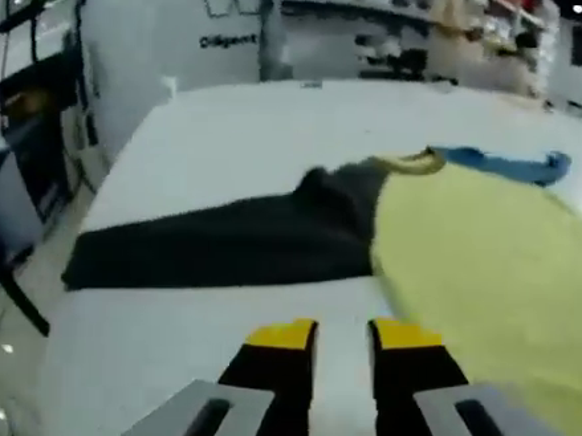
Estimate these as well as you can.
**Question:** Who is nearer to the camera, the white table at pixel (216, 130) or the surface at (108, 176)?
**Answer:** the surface at (108, 176)

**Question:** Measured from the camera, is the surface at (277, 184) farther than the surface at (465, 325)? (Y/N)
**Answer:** Y

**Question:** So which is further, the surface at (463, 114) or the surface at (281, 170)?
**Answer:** the surface at (463, 114)

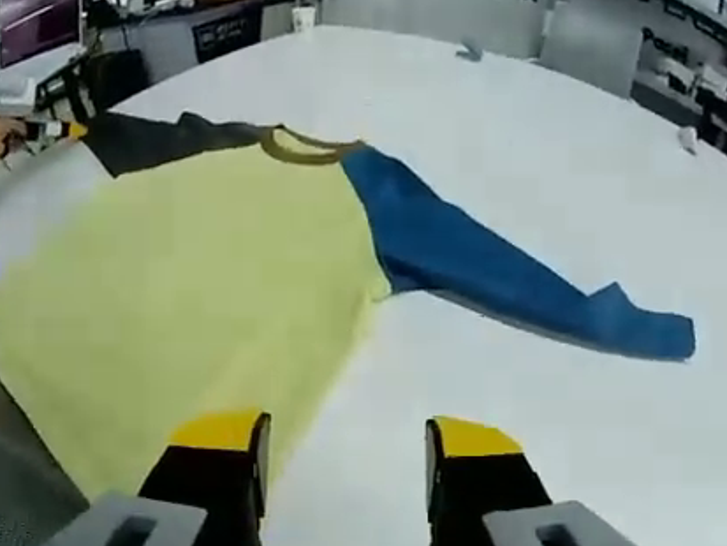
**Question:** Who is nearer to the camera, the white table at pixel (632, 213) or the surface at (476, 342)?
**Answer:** the surface at (476, 342)

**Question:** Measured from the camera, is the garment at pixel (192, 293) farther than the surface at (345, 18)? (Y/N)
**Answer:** N

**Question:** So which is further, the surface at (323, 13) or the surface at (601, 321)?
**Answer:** the surface at (323, 13)

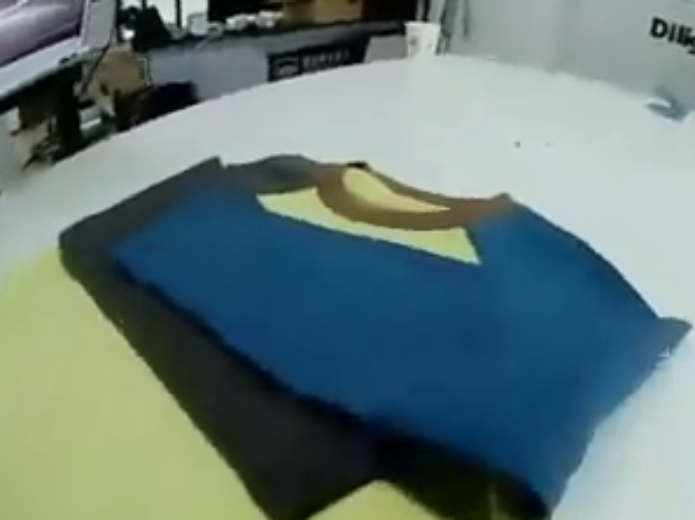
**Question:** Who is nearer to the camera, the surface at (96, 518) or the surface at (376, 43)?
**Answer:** the surface at (96, 518)

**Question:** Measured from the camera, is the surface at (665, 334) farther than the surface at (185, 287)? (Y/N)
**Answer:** N

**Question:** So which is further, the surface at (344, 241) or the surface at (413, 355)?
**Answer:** the surface at (344, 241)

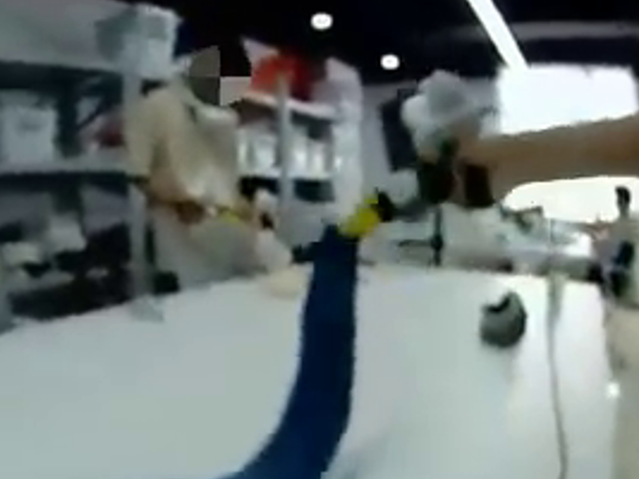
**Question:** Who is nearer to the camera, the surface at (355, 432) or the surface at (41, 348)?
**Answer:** the surface at (355, 432)

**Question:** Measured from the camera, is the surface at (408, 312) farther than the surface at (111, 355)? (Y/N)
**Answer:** Y

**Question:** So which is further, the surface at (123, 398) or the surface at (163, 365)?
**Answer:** the surface at (163, 365)

